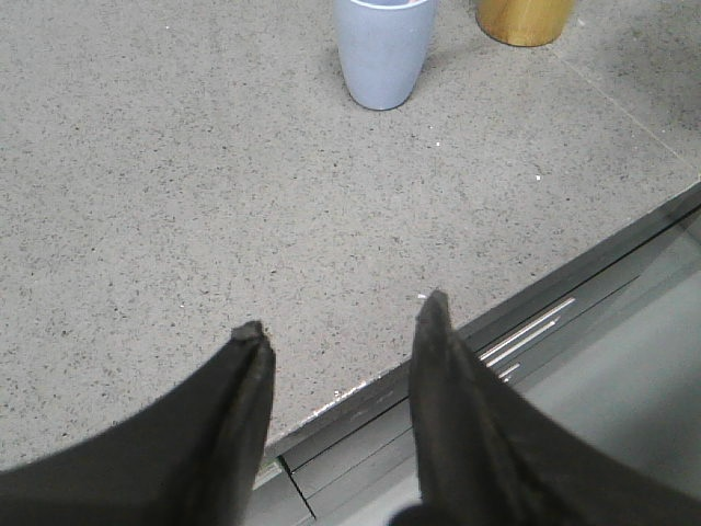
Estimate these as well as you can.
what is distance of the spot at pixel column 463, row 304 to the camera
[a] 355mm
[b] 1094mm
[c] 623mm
a
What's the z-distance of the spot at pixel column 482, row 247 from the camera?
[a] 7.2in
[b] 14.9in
b
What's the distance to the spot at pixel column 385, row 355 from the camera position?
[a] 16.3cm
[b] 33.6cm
b
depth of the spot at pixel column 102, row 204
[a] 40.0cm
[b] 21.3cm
a
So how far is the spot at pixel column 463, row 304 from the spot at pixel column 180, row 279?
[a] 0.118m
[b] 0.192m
b
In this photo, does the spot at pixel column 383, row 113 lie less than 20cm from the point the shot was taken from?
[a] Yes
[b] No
b
